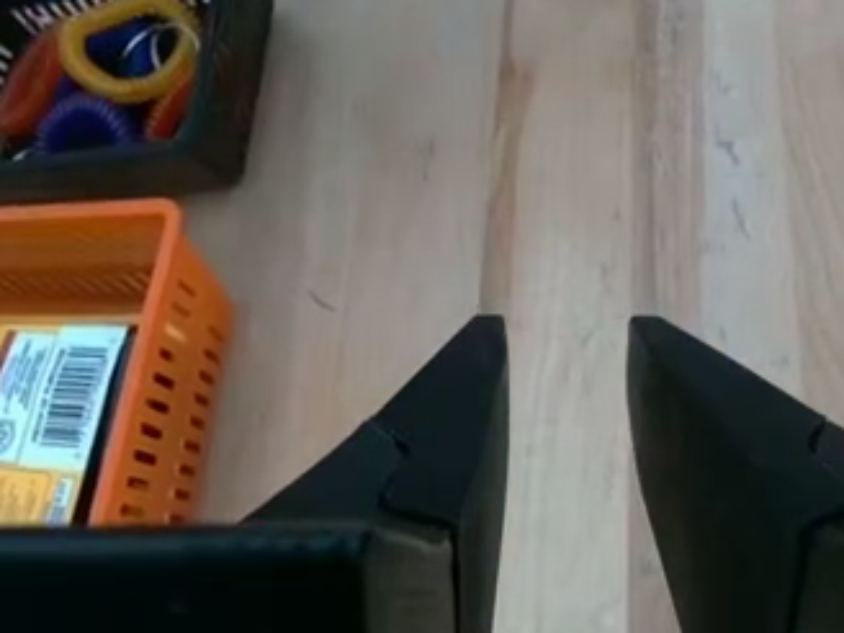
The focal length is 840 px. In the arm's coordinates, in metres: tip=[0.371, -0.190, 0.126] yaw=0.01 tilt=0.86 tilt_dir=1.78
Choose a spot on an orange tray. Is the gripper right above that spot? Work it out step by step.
Orange tray: pixel (75, 258)
Where the gripper would land: (639, 496)
Gap right in the image: about -0.171 m
Gap up in the image: about 0.075 m
Image right, in the arm's axes = (cos(yaw), sin(yaw)) = (cos(0.01), sin(0.01)) = (1.000, 0.010)
Image up, in the arm's axes = (-sin(yaw), cos(yaw)) = (-0.010, 1.000)
Move = gap right * image right + gap up * image up = -0.171 * (1.000, 0.010) + 0.075 * (-0.010, 1.000) = (-0.172, 0.073) m
Goal = tip + move = (0.371, -0.190) + (-0.172, 0.073) = (0.199, -0.117) m
Distance to move = sqrt((-0.172)^2 + 0.073^2) = 0.187 m
Lined up (within 0.02 m)? 0.187 >= 0.02, so no
